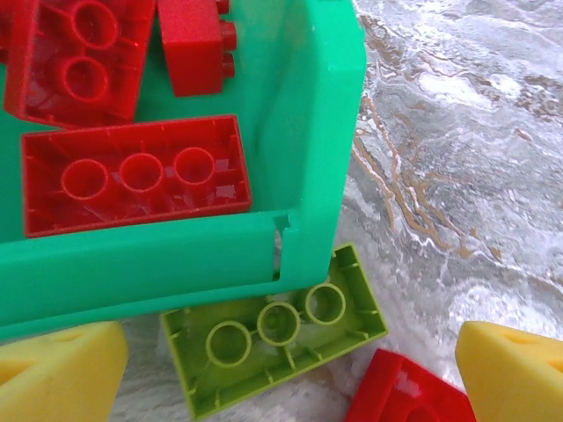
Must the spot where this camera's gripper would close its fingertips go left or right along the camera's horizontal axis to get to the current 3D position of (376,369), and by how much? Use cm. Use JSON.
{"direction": "right", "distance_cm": 3.0}

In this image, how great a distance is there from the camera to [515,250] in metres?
0.150

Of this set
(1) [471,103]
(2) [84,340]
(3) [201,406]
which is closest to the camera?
(2) [84,340]

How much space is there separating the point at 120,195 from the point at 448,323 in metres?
0.129

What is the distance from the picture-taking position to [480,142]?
0.529ft

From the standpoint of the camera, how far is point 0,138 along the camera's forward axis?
0.120m

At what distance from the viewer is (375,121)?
154mm

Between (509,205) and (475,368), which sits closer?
(475,368)

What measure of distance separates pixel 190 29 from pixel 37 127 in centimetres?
6.7

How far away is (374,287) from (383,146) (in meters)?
0.061

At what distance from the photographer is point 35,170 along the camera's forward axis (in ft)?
0.325

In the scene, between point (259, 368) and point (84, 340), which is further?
point (259, 368)

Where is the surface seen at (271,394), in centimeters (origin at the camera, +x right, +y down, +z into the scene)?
(-0.5, 6.4, 11.9)

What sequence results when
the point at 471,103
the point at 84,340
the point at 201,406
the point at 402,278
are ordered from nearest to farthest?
the point at 84,340
the point at 201,406
the point at 402,278
the point at 471,103

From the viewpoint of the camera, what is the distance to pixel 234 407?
11.6 cm

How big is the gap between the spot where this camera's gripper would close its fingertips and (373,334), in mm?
41

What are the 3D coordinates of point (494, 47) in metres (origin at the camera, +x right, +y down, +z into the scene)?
(0.109, -0.086, 0.178)

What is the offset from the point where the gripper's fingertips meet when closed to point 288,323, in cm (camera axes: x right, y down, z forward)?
(0.0, 0.3, 2.4)

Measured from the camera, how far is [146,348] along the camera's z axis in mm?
117

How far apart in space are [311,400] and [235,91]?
11.9 centimetres

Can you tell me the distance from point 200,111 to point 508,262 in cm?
14.5

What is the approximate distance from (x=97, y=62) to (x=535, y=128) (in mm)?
193

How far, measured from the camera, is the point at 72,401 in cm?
7.2

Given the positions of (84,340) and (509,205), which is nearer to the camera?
(84,340)

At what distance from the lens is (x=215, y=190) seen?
10.9 cm

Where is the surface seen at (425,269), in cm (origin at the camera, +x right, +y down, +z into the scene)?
(5.7, 2.4, 14.1)

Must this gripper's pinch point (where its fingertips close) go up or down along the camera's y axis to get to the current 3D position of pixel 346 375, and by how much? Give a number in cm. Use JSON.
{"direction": "down", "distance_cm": 2.5}
